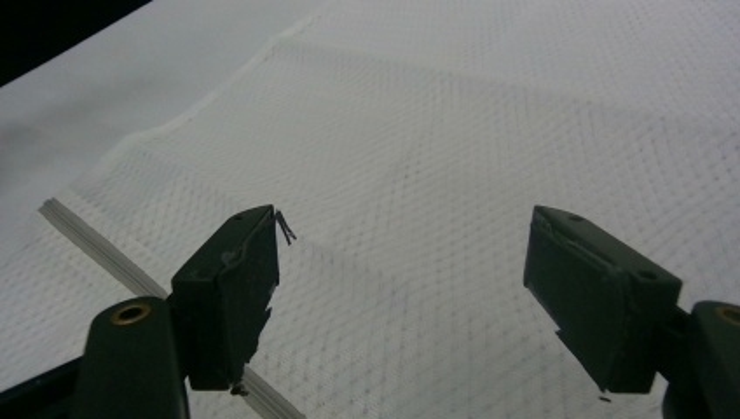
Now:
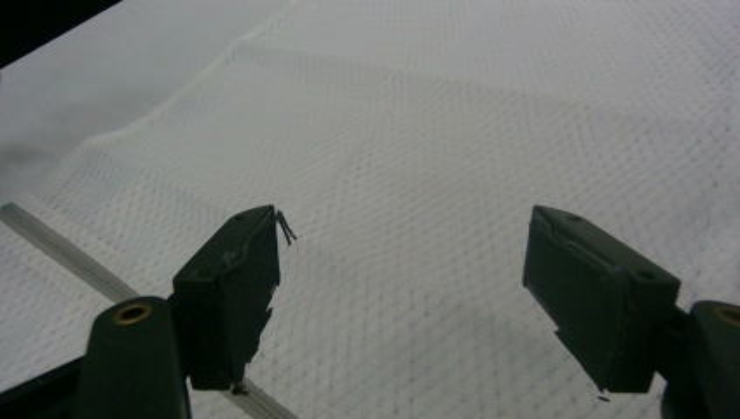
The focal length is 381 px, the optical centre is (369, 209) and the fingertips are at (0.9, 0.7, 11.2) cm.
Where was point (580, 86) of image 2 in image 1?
[651, 94]
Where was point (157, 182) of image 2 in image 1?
[196, 183]
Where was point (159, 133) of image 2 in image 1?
[198, 132]
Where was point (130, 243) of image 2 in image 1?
[167, 246]
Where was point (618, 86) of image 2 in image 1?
[698, 94]
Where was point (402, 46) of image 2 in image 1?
[451, 46]
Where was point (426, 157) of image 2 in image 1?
[479, 168]
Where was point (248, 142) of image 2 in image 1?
[289, 144]
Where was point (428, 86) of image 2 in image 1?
[481, 90]
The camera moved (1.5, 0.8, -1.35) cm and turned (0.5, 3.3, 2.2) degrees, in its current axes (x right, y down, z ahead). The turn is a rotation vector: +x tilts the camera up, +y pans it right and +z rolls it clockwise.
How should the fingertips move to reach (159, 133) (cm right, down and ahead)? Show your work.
In image 1: (198, 132)
Lens distortion: small
With the camera's turn undone = (198, 132) rotated by (-0.5, -3.3, -2.2) degrees = (168, 141)
Parallax in x = 168 - 159 = 9 px, too small to triangulate
Depth ≈ 29.8 cm
Right of the camera = (x - centre x) · depth / focal length = (159 - 369) · 29.8 / 381 = -16.4 cm
Down from the camera = (y - centre y) · depth / focal length = (133 - 209) · 29.8 / 381 = -5.9 cm
From the fingertips = (right, down, depth) - fingertips = (-16.4, -5.9, 29.8) - (0.9, 0.7, 11.2) = (-17.3, -6.6, 18.6) cm
Between the fingers? no
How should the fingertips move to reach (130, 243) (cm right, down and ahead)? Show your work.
In image 1: (167, 246)
Lens distortion: small
With the camera's turn undone = (167, 246) rotated by (-0.5, -3.3, -2.2) degrees = (139, 259)
Parallax in y = 259 - 243 = 16 px
Pixels from centre = 259 - 209 = 50 px
Depth = (focal length · move down - pixels from centre · move ahead) / parallax = (381 · 0.8 - 50 · (-1.35)) / 16 = (304.8 - (-67.5)) / 16 = 372.3 / 16 = 23.3 cm
Right of the camera ≈ -14.8 cm
Down from the camera ≈ 2.1 cm
From the fingertips = (right, down, depth) - fingertips = (-14.8, 2.1, 23.3) - (0.9, 0.7, 11.2) = (-15.7, 1.4, 12.1) cm
Between the fingers? no
